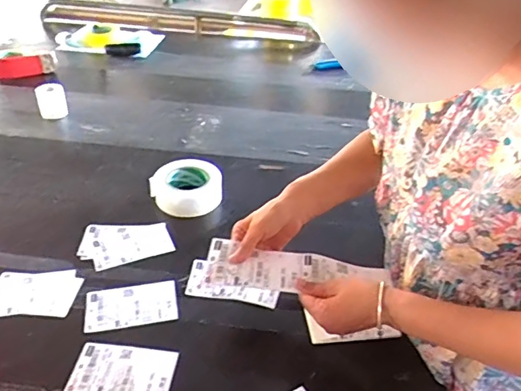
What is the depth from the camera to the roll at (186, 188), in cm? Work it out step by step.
Opposite edges: (149, 188), (222, 188)
Physical size across the view ≈ 16.8 cm
Size in the image = 222 - 149 = 73 px
Focal length ≈ 480 px
Depth = focal length · physical size / size in the image = 480 · 16.8 / 73 = 110.5 cm
